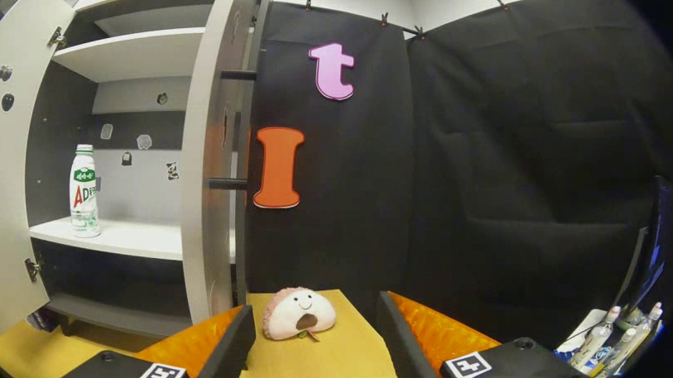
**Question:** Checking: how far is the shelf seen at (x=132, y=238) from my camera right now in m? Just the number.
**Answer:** 0.383

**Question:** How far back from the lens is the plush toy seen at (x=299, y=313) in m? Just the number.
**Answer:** 0.631

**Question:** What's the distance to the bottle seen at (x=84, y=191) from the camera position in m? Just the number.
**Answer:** 0.317

